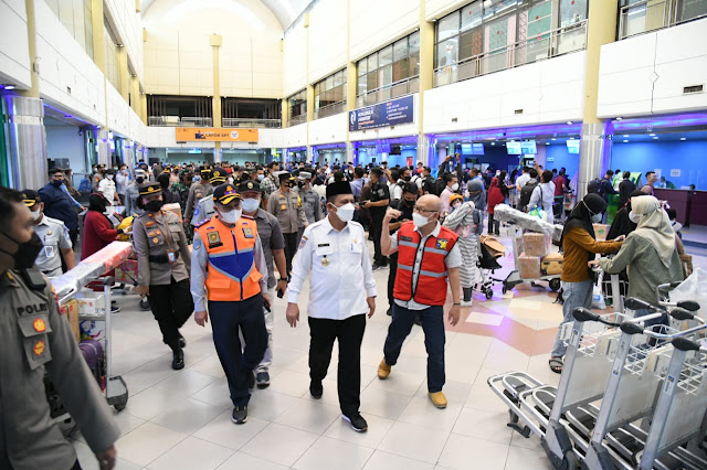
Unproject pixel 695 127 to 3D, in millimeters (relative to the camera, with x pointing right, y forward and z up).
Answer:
(9138, 12695, 2879)

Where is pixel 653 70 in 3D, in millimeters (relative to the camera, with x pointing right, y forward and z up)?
(6181, 9789, 3404)

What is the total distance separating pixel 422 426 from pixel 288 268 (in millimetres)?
4349

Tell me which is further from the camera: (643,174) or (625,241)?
(643,174)

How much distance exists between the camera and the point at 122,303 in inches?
266

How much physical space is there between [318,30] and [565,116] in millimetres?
21018

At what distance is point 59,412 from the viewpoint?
3.18 meters

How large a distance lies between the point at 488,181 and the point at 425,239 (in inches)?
561

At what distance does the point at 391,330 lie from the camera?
4156 millimetres

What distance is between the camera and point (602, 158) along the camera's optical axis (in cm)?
1127

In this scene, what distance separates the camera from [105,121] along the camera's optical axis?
16.2 meters

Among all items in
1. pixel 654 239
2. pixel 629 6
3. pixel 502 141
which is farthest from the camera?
pixel 502 141

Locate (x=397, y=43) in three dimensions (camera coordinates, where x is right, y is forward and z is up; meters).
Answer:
(1.88, 20.48, 8.27)

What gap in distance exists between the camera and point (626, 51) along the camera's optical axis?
404 inches

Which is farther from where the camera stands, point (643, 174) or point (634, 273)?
point (643, 174)

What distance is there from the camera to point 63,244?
4473 mm

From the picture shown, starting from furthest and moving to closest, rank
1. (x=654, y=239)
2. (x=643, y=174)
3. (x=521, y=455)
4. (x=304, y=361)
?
(x=643, y=174), (x=304, y=361), (x=654, y=239), (x=521, y=455)

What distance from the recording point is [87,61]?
13.3m

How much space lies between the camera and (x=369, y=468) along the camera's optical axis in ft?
10.1

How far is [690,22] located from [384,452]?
1018cm

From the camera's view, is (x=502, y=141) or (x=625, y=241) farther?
(x=502, y=141)

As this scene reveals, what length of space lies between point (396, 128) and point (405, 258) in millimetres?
16689

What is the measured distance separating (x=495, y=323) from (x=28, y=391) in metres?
5.27
